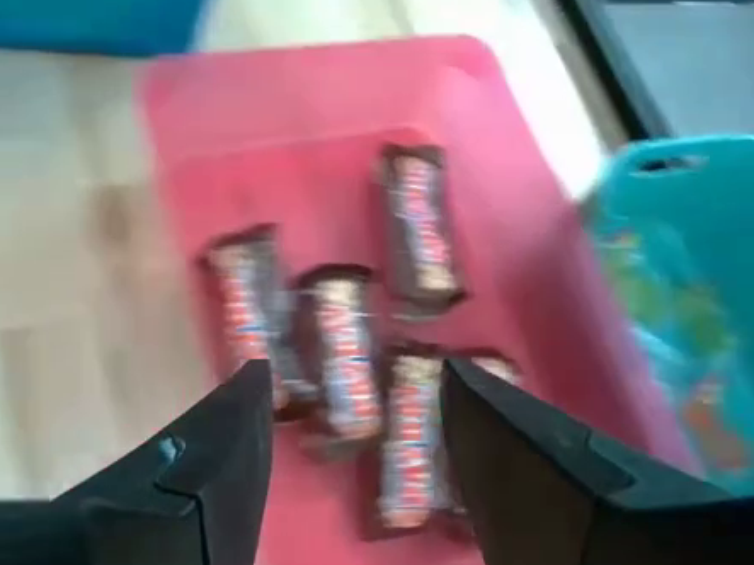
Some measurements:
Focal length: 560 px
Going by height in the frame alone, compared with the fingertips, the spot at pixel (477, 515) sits lower.
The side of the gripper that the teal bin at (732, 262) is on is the right.
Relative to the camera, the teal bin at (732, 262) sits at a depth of 33.3 cm.
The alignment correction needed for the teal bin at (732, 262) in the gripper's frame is 24.1 cm to the right and 4.2 cm down.
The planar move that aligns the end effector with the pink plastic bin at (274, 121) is 3.4 cm to the left and 3.9 cm up.
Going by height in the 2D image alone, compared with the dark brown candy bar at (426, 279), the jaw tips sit lower.
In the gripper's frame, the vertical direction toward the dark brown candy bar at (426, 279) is down.
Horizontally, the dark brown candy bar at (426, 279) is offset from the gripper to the right.
